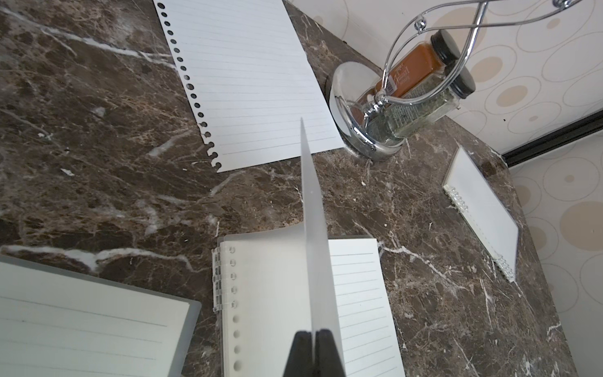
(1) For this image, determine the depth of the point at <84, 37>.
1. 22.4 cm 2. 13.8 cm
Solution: 1
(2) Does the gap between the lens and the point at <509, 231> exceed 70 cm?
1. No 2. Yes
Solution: 1
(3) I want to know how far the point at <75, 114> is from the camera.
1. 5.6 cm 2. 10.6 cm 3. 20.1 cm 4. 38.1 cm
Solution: 3
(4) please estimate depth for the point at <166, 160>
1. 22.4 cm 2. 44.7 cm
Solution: 1
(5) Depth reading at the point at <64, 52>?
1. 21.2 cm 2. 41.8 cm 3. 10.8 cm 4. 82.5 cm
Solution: 1
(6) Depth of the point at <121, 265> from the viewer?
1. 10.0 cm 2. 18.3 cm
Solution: 2
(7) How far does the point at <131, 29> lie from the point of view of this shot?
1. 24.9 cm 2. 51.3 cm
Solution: 1
